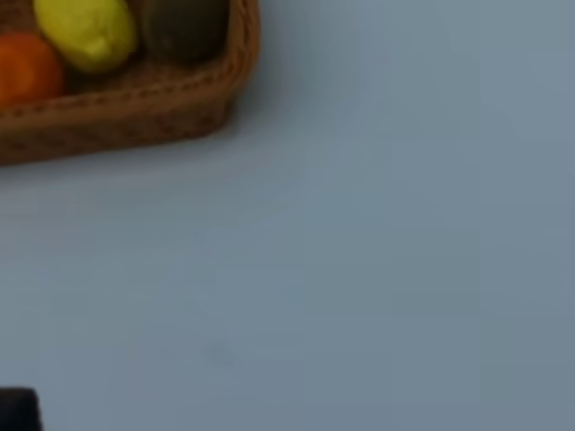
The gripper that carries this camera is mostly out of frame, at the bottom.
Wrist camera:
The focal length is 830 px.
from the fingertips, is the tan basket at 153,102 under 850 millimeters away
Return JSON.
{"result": true}
